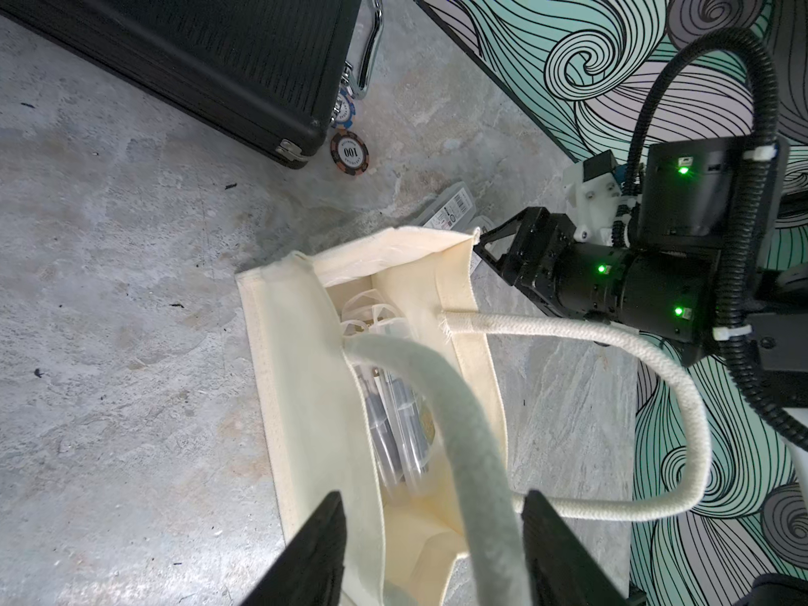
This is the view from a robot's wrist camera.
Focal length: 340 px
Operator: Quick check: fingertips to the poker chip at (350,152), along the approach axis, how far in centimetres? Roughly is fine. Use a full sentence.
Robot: The fingertips would draw even with the poker chip at (350,152) after a forward move of 31 cm.
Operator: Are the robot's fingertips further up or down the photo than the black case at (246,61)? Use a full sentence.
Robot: In the photo, the robot's fingertips appear further down.
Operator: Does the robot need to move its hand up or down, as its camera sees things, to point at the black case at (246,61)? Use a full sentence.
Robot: In the camera picture, the jaws need to travel toward the black case at (246,61) by going up.
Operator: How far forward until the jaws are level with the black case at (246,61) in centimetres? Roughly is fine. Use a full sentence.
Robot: Along where the gripper points, the separation between its tips and the black case at (246,61) is 22 cm.
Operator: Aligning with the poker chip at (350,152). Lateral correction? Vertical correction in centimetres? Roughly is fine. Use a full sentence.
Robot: To face the poker chip at (350,152) head-on, the hand should translate 8 cm left and 6 cm up.
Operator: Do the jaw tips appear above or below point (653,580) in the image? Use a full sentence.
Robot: In the image, the jaw tips are above point (653,580).
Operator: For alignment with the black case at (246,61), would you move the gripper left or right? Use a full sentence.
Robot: In the photo, the black case at (246,61) is found to the left of the gripper.
